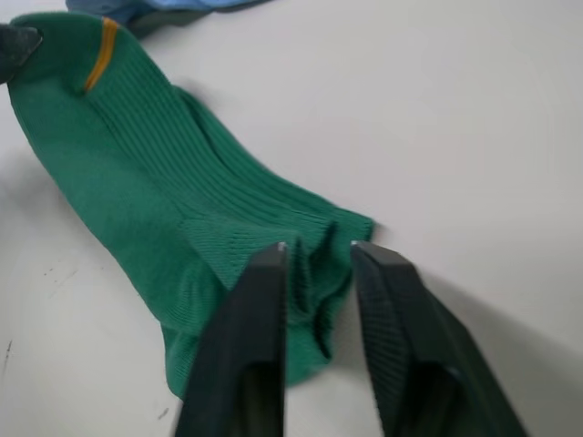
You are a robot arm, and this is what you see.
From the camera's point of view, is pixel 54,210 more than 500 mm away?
No
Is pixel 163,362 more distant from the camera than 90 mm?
Yes
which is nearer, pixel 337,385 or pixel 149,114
Pixel 337,385
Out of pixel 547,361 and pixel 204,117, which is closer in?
Pixel 547,361
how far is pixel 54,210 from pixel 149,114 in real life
92 mm
